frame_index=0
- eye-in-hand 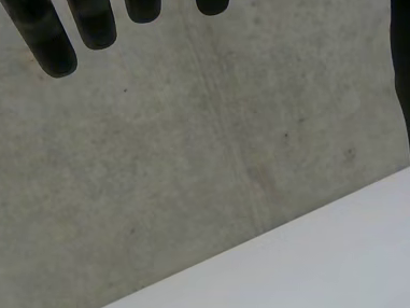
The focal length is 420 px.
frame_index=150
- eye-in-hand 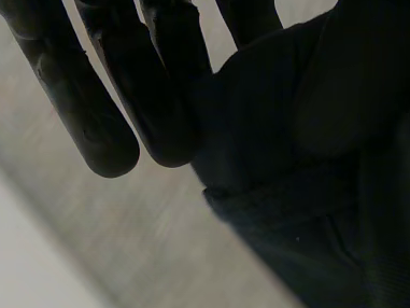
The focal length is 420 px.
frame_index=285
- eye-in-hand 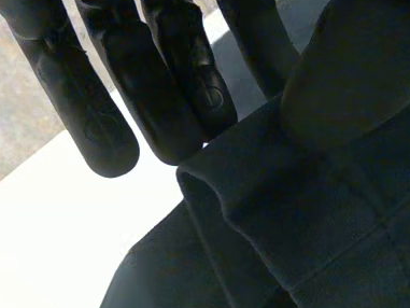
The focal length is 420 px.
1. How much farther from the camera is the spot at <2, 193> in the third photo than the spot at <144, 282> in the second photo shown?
10.9 cm
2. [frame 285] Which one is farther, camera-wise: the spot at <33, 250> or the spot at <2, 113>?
the spot at <2, 113>
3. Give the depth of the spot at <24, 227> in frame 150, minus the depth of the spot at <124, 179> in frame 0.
-11.8 cm
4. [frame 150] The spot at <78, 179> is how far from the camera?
58.3 cm
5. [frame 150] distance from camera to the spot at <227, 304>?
54.8 cm
